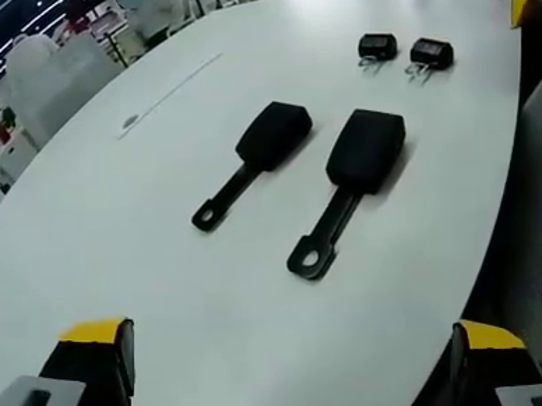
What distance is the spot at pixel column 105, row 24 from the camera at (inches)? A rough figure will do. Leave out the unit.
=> 118
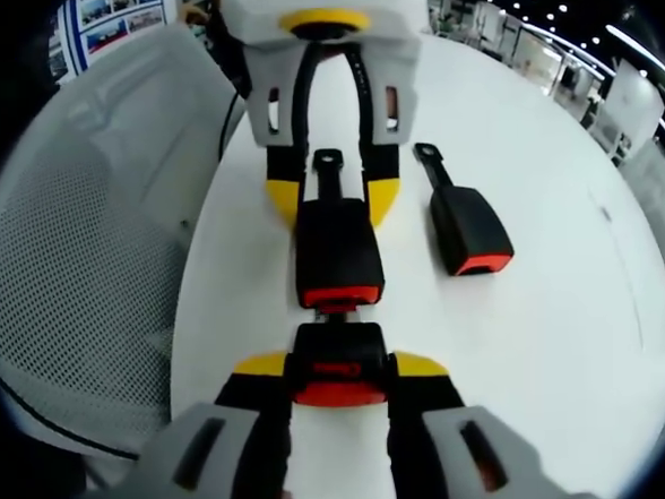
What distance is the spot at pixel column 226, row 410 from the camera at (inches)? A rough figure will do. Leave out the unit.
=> 2
